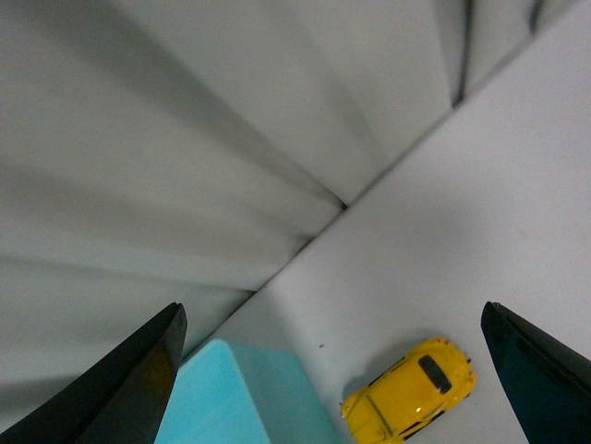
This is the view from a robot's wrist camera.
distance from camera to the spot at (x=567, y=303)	0.265 metres
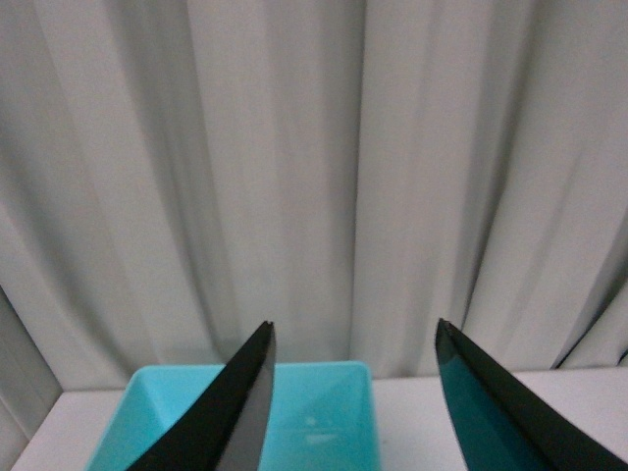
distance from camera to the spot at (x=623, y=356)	0.507 metres
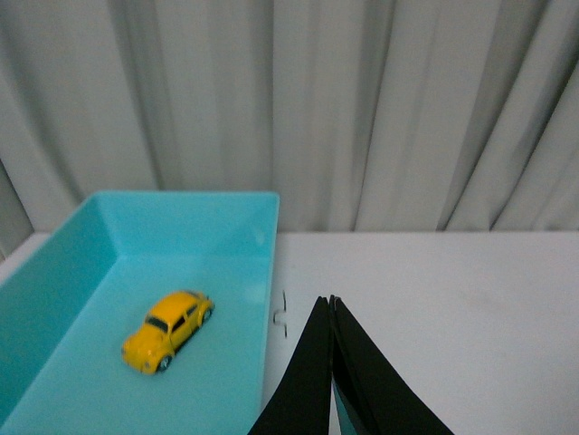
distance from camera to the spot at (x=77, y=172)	0.509 metres
